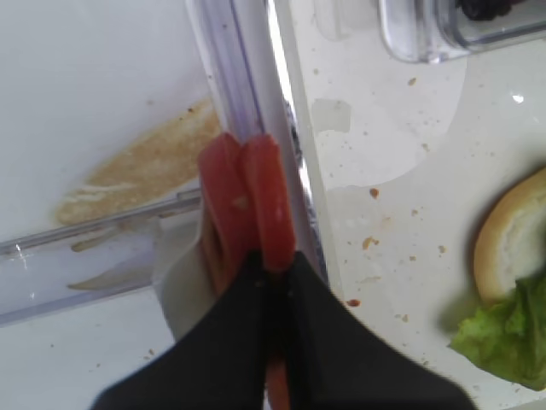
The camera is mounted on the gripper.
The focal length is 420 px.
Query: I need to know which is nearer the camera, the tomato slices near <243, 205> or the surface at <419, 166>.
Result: Closer: the tomato slices near <243, 205>
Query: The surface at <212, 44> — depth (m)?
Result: Roughly 0.144 m from the viewpoint.
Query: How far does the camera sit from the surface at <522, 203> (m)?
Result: The surface at <522, 203> sits about 0.166 m away.
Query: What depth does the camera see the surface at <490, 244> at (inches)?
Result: Around 6.8 in.
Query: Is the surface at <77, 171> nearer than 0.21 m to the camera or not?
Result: Yes.
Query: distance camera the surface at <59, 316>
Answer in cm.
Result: Looks like 17.7 cm.
